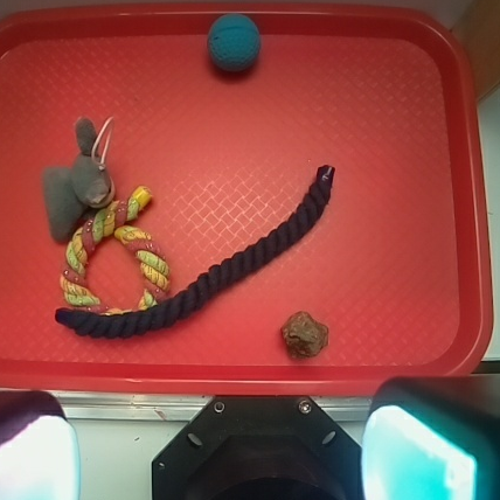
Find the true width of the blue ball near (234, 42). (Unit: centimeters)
Around 4.4 cm
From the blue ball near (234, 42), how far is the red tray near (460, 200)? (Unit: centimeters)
Around 22.7 cm
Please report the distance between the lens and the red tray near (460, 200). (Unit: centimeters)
Around 30.8 cm
